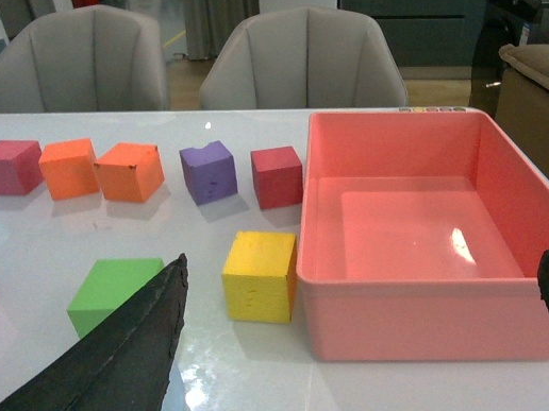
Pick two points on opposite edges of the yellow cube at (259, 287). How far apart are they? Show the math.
Real span ≈ 8.5 cm
Opposite edges: (259, 232), (259, 321)
Span in pixels = 321 − 232 = 89 px
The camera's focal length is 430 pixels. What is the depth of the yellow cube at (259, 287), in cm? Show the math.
Distance from the camera = focal length × real span / span in pixels = 430 × 8.5 / 89 = 41.1 cm
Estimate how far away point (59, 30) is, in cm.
103.8
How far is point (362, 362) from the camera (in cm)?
37.1
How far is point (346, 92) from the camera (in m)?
1.049
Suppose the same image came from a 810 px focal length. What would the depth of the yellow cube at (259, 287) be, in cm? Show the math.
Distance from the camera = focal length × real span / span in pixels = 810 × 8.5 / 89 = 77.4 cm
